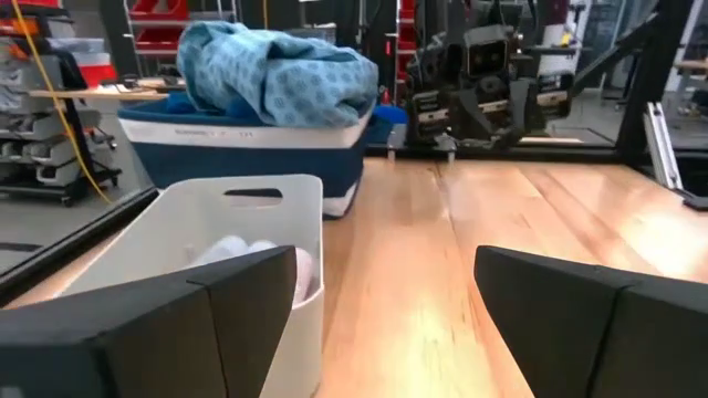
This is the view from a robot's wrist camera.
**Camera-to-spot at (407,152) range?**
0.653 m

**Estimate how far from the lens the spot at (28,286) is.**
0.321 m

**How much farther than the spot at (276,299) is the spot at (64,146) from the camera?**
2.302 m

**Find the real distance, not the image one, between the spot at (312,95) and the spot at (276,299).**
0.246 m

